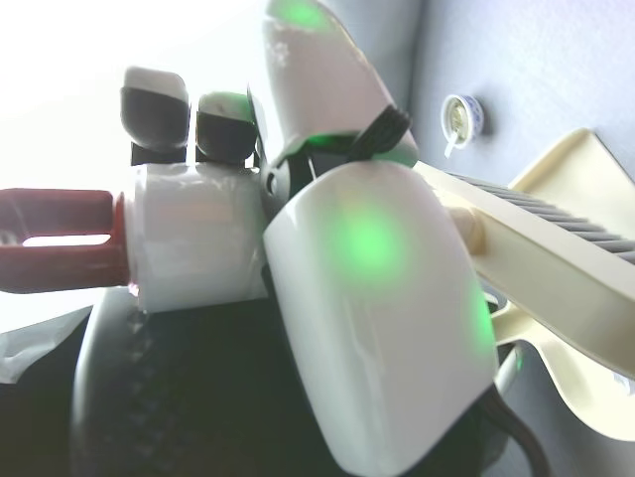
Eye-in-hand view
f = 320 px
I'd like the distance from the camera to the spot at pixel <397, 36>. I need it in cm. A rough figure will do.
Depth: 28 centimeters.
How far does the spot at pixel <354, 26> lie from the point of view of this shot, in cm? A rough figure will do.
Its depth is about 27 centimeters.
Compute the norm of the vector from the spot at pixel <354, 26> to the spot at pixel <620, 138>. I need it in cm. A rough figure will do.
I'd say 22 centimeters.
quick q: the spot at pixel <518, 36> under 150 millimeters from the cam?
no
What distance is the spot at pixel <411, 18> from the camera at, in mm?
Looks like 272 millimeters.
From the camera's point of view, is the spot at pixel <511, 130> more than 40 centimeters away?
no
